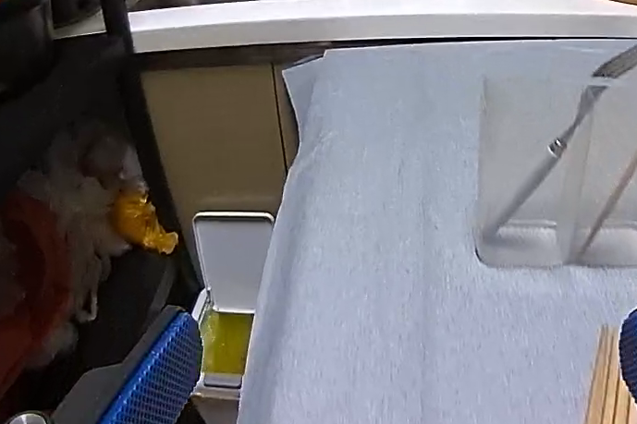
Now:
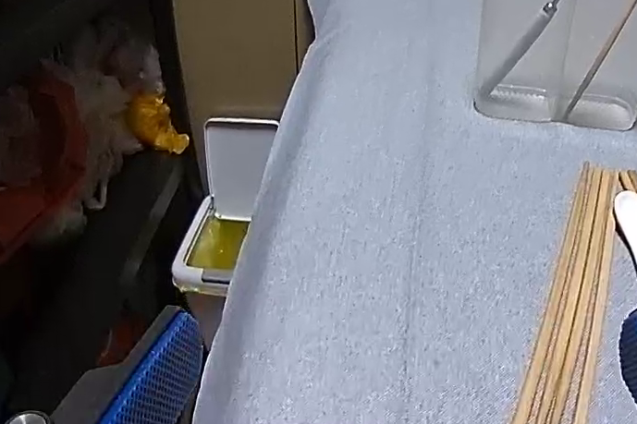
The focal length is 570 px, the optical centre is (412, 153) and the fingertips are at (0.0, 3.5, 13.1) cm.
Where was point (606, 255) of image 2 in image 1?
out of view
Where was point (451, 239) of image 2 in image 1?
out of view
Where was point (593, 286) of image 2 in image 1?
out of view
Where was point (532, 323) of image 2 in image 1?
out of view
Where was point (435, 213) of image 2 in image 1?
[439, 418]
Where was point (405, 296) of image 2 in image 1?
out of view
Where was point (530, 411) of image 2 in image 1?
out of view
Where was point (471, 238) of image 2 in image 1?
out of view
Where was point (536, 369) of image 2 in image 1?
out of view
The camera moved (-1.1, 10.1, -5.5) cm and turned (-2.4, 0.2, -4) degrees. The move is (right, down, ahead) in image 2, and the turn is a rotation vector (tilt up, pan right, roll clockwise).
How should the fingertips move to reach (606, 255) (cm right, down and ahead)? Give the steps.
In image 1: out of view, so can't triangulate
Depth by eye ≈ 33.4 cm
Right of the camera ≈ 12.0 cm
Down from the camera ≈ 6.3 cm
Offset = (right, down, depth) − fingertips = (12.0, 6.3, 33.4) − (0.0, 3.5, 13.1) = (12.0, 2.8, 20.3) cm
If I closed now, would that point be between the fingertips? no
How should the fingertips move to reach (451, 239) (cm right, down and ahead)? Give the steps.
In image 1: out of view, so can't triangulate
Depth by eye ≈ 34.3 cm
Right of the camera = (x − centre x) × depth ÷ focal length = (451 − 412) × 34.3 ÷ 570 = 2.3 cm
Down from the camera = (y − centre y) × depth ÷ focal length = (239 − 153) × 34.3 ÷ 570 = 5.2 cm
Offset = (right, down, depth) − fingertips = (2.3, 5.2, 34.3) − (0.0, 3.5, 13.1) = (2.3, 1.7, 21.2) cm
If I closed now, would that point be between the fingertips? no
